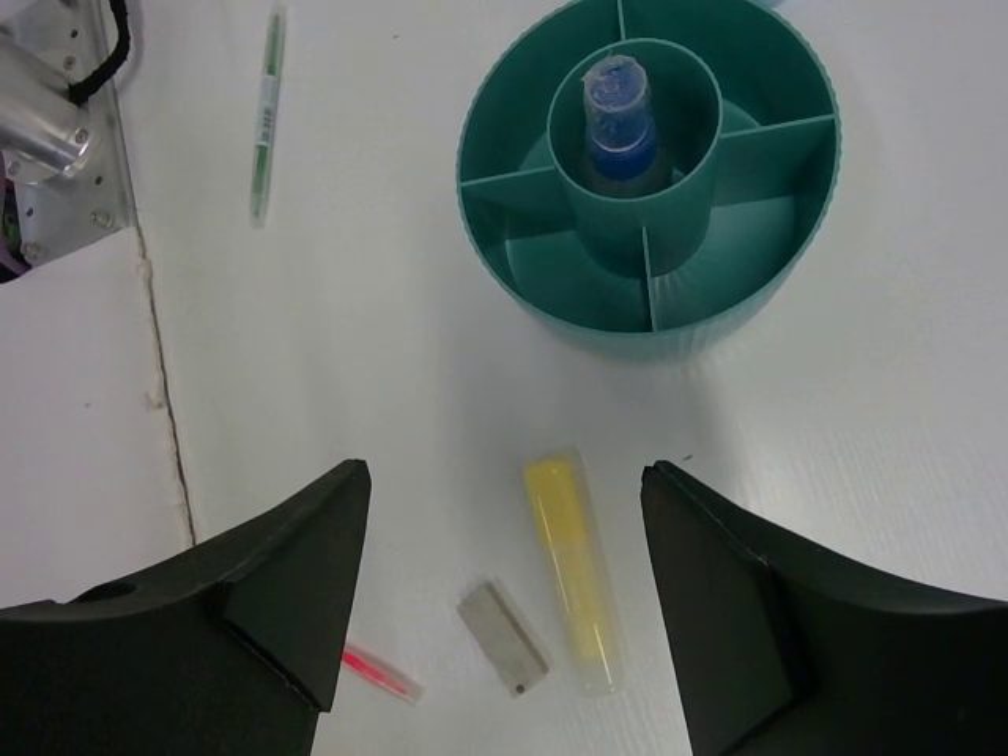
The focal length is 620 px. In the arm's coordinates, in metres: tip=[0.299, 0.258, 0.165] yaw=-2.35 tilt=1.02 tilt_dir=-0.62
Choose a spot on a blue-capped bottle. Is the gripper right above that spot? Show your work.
Blue-capped bottle: pixel (627, 166)
Where the gripper would land: (593, 476)
Gap right in the image ≈ 0.030 m
Gap up in the image ≈ 0.102 m
Image right, in the arm's axes = (cos(yaw), sin(yaw)) = (cos(-2.35), sin(-2.35)) = (-0.703, -0.711)
Image up, in the arm's axes = (-sin(yaw), cos(yaw)) = (0.711, -0.703)
Move = gap right · image right + gap up · image up = 0.030 · (-0.703, -0.711) + 0.102 · (0.711, -0.703) = (0.051, -0.093) m
Goal = tip + move = (0.299, 0.258) + (0.051, -0.093) = (0.350, 0.165) m
Distance to move = √(0.051² + (-0.093)²) = 0.106 m
Lined up (within 0.02 m)? 0.106 ≥ 0.02, so no
